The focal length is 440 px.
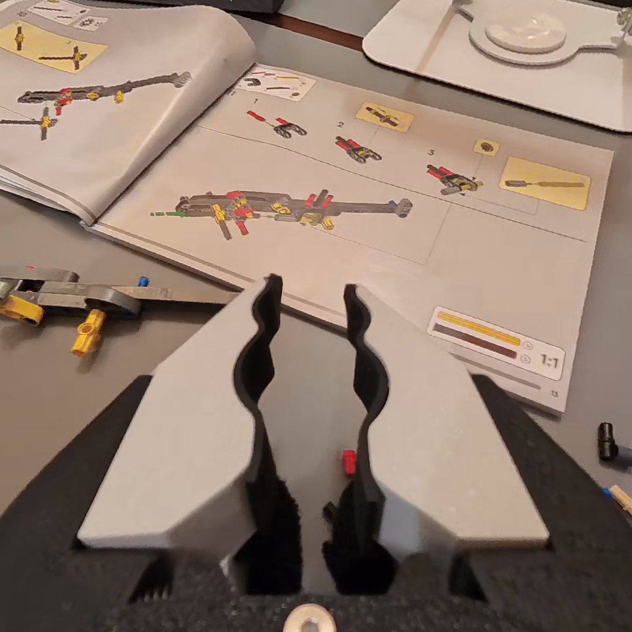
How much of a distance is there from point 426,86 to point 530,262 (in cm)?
17.5

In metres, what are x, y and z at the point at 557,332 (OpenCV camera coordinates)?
(0.119, 0.009, 0.212)

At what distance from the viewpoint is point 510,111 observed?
12.45 inches

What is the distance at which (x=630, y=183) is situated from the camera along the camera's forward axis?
273 mm

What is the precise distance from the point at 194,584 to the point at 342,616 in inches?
0.79

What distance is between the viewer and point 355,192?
0.879 feet

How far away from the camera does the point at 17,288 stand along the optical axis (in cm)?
22.7

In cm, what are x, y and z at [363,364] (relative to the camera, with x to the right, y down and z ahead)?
(1.2, 1.2, 10.7)

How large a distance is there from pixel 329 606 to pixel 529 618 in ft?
0.083

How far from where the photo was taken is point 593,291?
0.229 meters

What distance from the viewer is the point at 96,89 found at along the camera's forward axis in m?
0.317

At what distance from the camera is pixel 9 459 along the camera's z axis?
0.185 metres

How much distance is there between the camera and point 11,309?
0.688 feet

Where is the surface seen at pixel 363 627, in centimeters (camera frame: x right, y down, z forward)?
(0.5, 3.6, 4.9)

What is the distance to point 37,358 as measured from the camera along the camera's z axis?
21.2 centimetres
